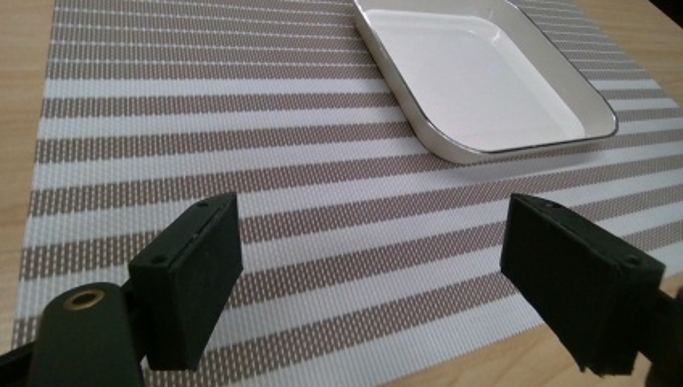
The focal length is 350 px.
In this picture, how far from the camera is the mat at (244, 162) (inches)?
approximately 6.0 inches
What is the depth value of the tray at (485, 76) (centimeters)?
approximately 24.3 centimeters
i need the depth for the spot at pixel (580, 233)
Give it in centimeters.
approximately 7.4 centimeters
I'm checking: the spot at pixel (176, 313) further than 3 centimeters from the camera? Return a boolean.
true
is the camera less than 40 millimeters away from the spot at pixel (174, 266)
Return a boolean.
false
